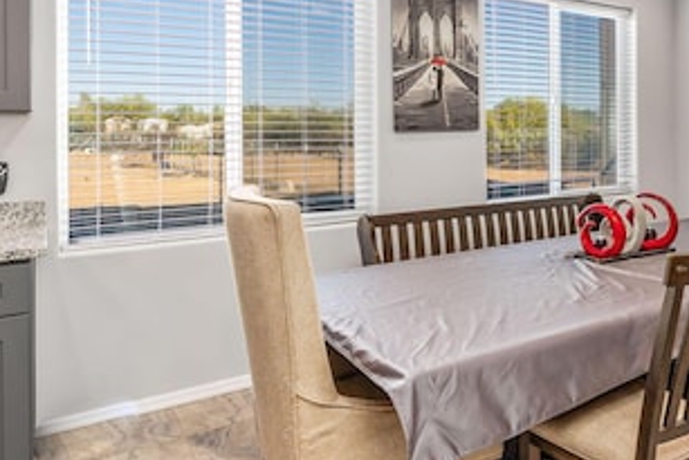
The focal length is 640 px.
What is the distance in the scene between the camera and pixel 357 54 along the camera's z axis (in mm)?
3567

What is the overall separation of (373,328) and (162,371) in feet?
5.81

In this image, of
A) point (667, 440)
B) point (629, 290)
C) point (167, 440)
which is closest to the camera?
point (667, 440)

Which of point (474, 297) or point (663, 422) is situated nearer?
point (663, 422)

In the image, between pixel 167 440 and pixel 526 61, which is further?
pixel 526 61

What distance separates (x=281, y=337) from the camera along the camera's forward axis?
1.68 m

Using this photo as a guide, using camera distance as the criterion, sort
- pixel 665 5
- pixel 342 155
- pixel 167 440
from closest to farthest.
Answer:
pixel 167 440
pixel 342 155
pixel 665 5

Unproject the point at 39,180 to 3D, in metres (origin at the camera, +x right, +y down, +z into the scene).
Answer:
(-1.23, -0.24, 3.02)

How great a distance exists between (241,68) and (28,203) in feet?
3.56

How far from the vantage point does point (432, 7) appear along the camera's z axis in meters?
3.63

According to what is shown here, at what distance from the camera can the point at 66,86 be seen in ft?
9.98

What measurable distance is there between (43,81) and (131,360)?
4.21 ft

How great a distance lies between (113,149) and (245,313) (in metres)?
1.58

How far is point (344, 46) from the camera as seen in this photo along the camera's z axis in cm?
354

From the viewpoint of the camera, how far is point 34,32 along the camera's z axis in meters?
2.94

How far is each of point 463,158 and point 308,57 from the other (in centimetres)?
113

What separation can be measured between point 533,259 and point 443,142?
1440 millimetres

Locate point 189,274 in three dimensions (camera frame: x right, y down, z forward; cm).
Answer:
(-70, 19, 334)

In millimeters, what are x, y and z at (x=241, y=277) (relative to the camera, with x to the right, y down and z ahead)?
(-260, 115, 1879)

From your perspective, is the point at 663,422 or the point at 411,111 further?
the point at 411,111

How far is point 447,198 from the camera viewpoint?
386 centimetres

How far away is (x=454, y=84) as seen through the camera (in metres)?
3.77

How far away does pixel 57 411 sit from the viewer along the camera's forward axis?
10.5 ft
